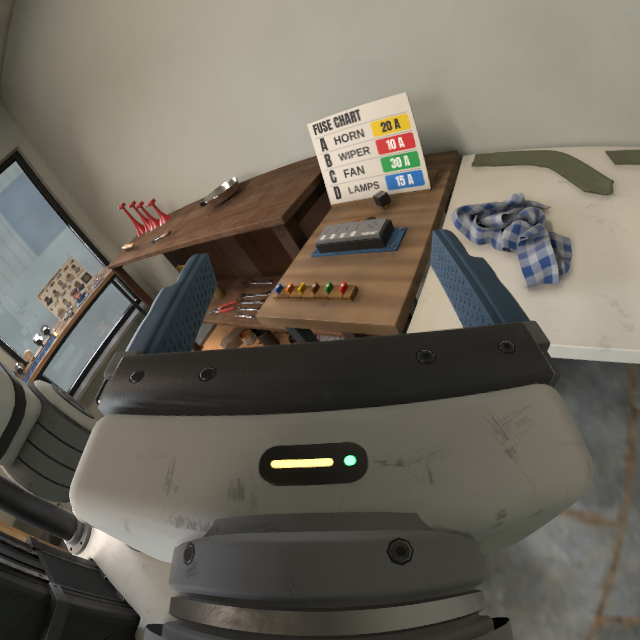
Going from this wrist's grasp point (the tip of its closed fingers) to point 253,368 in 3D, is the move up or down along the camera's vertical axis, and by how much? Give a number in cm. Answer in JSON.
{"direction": "down", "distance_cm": 4.2}

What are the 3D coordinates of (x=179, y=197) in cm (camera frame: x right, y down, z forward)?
(-69.5, -60.6, 147.0)

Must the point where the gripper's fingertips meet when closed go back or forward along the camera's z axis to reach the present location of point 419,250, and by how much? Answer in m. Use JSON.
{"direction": "forward", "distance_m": 0.385}

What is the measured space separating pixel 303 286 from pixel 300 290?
0.036 feet

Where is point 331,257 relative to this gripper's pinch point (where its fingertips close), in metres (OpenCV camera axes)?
(0.023, -0.094, 0.498)

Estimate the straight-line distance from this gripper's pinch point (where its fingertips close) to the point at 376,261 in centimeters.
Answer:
43.8

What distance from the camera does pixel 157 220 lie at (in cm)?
153.5

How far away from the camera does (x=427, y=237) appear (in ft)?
1.834

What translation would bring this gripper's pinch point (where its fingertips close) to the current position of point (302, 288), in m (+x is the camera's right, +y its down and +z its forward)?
(-0.032, -0.025, 0.433)

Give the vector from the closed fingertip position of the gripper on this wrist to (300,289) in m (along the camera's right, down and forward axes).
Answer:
(-0.035, -0.023, 0.428)

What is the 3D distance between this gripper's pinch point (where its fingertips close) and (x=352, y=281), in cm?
41.9

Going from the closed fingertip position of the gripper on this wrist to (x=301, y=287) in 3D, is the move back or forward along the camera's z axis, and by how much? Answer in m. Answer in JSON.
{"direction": "forward", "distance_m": 0.429}

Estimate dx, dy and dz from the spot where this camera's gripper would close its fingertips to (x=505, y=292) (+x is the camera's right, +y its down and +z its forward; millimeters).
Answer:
(66, 21, -55)

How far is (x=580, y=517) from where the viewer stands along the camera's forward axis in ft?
2.185

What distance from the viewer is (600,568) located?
0.521 m

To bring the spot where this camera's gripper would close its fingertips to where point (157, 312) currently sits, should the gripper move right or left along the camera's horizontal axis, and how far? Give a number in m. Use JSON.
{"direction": "left", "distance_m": 0.064}

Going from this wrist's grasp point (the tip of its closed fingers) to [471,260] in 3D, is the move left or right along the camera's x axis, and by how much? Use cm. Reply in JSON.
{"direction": "right", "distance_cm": 6.1}

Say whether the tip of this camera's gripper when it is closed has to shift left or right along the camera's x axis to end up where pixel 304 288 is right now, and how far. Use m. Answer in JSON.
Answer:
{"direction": "left", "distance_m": 0.028}
